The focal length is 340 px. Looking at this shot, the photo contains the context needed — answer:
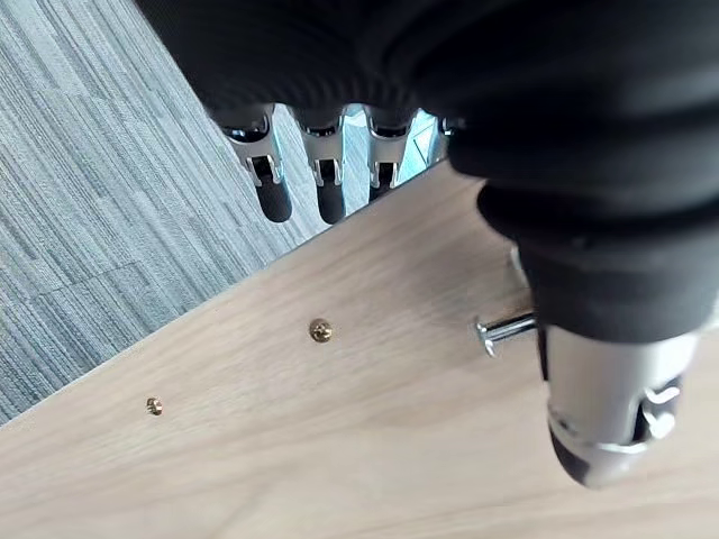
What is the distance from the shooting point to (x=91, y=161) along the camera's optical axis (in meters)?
0.906

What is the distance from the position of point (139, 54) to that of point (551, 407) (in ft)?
5.603

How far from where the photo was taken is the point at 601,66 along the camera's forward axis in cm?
3.7

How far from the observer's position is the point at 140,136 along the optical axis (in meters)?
1.088

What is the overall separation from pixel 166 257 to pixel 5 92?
508 millimetres

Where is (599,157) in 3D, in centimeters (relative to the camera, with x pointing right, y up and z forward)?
(2.7, 1.4, 4.0)

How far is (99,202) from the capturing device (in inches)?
34.45

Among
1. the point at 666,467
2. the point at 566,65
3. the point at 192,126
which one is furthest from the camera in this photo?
the point at 192,126

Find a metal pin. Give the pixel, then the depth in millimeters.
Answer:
(499, 328), 89 millimeters

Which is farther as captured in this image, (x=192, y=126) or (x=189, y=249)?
(x=192, y=126)

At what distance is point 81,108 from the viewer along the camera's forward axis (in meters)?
0.946

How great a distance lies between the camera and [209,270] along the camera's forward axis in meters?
1.086

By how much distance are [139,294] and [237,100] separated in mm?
947

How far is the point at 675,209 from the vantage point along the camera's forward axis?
41 millimetres

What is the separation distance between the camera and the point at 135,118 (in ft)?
3.619

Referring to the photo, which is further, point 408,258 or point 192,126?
point 192,126

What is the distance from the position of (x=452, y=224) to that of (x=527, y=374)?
1.77 inches

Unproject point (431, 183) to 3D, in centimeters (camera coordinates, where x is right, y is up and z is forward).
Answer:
(1.5, 2.4, 8.4)
